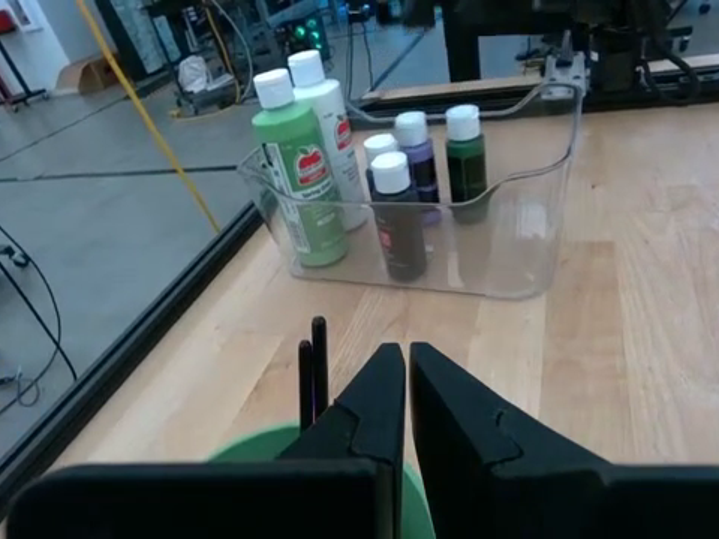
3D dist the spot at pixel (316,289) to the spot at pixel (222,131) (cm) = 347
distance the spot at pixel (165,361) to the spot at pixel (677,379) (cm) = 35
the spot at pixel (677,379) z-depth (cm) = 27
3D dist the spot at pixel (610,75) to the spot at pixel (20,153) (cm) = 508
